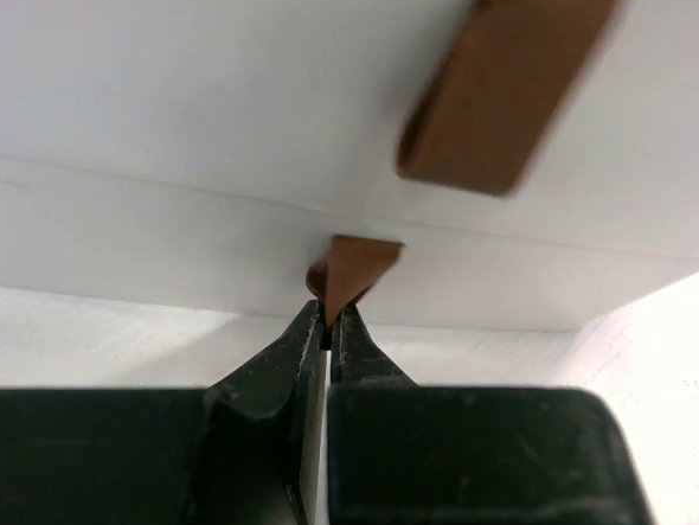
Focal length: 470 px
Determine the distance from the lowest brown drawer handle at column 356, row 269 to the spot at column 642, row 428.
6.2 inches
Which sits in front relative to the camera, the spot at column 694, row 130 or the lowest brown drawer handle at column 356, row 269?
the spot at column 694, row 130
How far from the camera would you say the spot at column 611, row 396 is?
7.8 inches
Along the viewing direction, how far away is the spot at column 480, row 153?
3.2 inches
